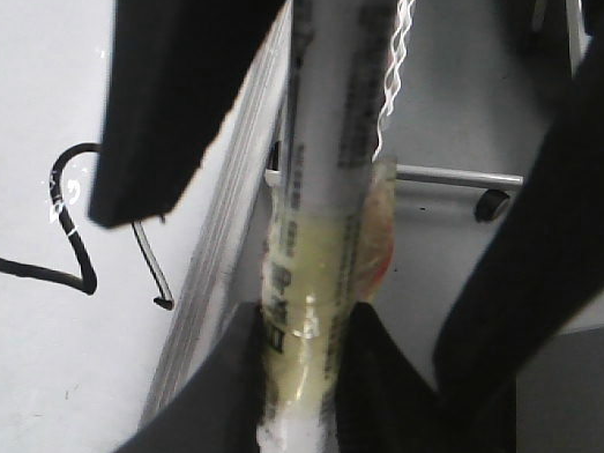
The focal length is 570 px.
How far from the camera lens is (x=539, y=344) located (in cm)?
7.0

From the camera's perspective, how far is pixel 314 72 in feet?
0.26

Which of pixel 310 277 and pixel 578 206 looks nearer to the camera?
pixel 578 206

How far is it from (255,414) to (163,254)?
6.05 inches

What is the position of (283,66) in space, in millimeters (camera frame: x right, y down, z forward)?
(-9, -82, 287)

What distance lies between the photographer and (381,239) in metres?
0.12

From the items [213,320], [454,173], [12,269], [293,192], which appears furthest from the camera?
[454,173]

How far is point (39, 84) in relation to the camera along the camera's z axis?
217mm

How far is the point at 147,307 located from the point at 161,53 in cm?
17.4

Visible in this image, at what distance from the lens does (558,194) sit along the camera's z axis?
0.06 meters

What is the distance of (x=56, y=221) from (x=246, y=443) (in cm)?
16.2

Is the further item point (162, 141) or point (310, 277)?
point (310, 277)

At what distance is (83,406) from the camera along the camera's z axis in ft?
0.68

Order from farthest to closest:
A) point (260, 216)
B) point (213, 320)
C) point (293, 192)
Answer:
1. point (260, 216)
2. point (213, 320)
3. point (293, 192)

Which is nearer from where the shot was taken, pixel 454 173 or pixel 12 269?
pixel 12 269

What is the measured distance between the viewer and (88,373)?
0.687ft

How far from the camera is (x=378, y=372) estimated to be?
0.288 ft

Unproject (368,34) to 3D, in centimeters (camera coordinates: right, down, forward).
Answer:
(0.9, -2.6, 7.4)

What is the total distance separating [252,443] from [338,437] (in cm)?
2.5

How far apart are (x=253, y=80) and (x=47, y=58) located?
0.10 m

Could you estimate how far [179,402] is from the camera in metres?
0.08

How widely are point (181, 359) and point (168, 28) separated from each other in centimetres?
18.1

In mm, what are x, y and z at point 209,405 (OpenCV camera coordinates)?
(-12, 24, 79)
